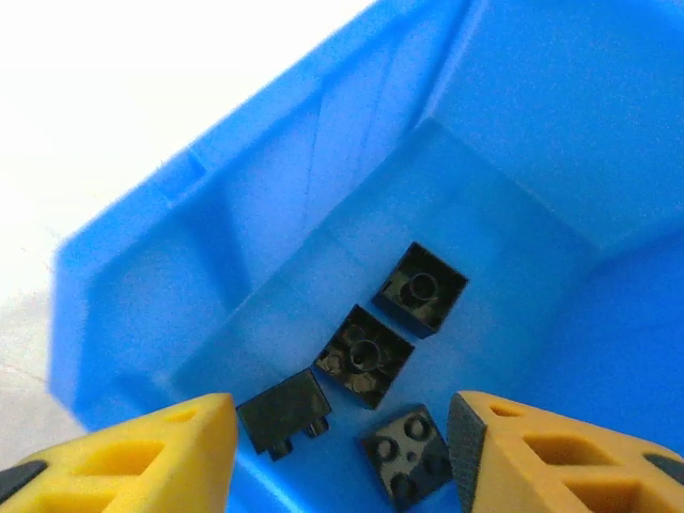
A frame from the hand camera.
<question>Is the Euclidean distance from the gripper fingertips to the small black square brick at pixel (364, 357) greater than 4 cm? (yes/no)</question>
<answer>Yes.</answer>
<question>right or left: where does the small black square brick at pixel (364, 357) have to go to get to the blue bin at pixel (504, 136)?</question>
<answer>right</answer>
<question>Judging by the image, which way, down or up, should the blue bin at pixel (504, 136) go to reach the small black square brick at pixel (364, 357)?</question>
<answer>down</answer>
